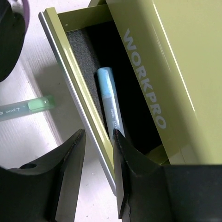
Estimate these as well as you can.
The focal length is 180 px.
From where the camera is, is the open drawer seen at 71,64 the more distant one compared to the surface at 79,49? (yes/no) No
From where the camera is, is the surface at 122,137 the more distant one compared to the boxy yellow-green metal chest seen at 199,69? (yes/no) No
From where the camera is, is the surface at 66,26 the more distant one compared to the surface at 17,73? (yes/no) No
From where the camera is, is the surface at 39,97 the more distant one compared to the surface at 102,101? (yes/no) Yes
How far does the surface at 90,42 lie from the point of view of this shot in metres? 0.284 m
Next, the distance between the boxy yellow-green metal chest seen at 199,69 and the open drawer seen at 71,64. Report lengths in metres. 0.143 m
